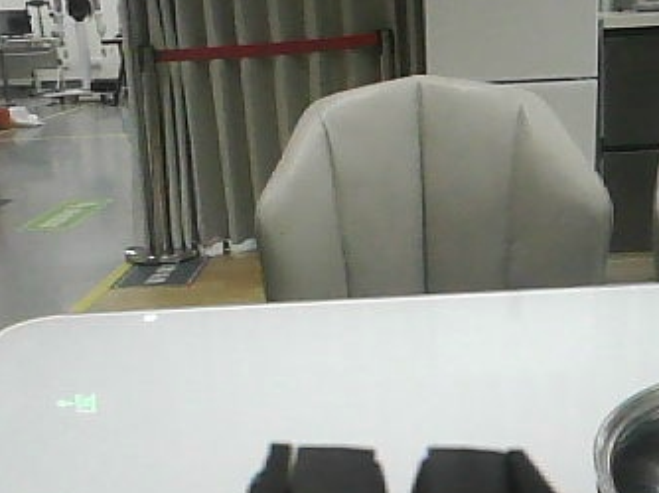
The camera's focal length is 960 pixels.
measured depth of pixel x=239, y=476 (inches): 23.4
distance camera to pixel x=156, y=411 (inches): 27.5
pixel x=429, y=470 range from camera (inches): 4.2
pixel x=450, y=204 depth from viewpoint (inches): 54.8
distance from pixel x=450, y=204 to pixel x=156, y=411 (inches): 30.5
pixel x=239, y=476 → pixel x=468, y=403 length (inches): 6.9
